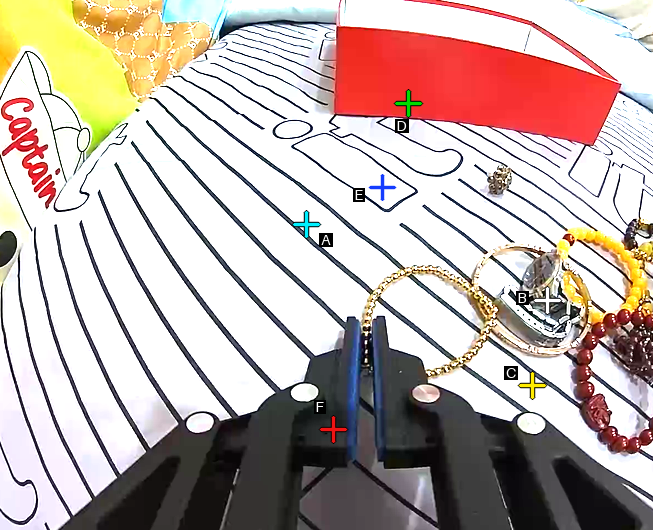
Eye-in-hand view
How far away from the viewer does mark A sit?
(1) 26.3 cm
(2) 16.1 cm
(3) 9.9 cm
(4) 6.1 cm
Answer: (2)
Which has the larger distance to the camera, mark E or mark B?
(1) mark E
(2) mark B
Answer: (1)
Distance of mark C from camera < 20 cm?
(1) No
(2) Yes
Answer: (2)
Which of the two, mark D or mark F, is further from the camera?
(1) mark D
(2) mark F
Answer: (1)
